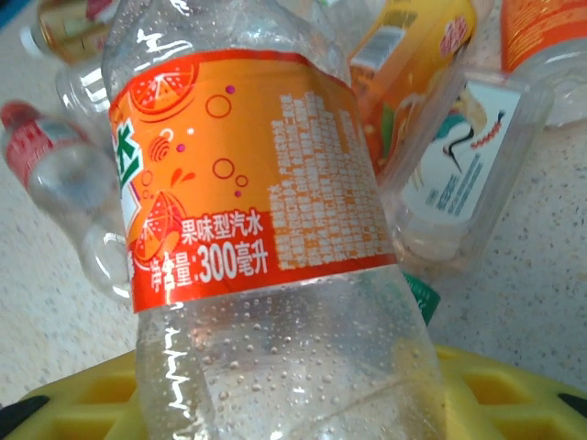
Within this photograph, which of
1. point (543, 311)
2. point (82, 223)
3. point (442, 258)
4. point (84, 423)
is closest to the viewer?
point (84, 423)

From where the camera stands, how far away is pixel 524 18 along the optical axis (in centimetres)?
19.5

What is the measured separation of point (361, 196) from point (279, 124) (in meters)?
0.02

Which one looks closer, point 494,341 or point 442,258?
point 442,258

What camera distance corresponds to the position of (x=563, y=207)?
0.651ft

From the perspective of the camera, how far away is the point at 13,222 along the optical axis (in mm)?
321

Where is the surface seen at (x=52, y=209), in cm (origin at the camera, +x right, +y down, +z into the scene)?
(-16.7, -1.0, 24.5)

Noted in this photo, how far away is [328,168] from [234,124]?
0.062 feet

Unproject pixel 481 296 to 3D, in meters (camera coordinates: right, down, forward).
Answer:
(0.101, 0.039, 0.192)

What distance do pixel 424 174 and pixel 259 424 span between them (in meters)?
0.14

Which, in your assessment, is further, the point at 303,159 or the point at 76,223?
the point at 76,223

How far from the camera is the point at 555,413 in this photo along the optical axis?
5.6cm

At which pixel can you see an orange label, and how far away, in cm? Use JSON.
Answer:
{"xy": [248, 174], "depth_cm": 6.1}

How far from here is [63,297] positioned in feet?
0.89

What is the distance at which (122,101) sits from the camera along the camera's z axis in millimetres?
69

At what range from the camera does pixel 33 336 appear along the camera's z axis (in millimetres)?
264

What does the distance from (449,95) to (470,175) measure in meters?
0.05

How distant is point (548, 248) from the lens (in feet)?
0.63
